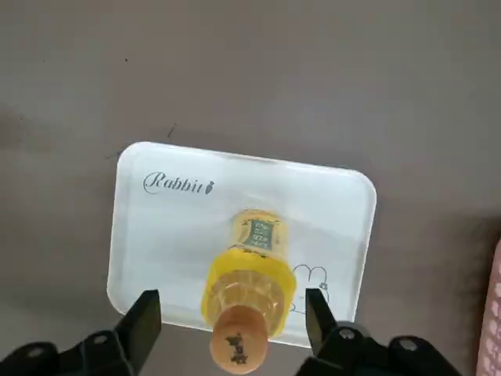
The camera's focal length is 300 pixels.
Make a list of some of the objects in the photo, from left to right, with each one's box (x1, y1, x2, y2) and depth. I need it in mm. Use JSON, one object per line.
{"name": "white rectangular tray", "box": [107, 143, 377, 347], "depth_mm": 372}
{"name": "yellow bottle", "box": [201, 210, 296, 374], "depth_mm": 185}

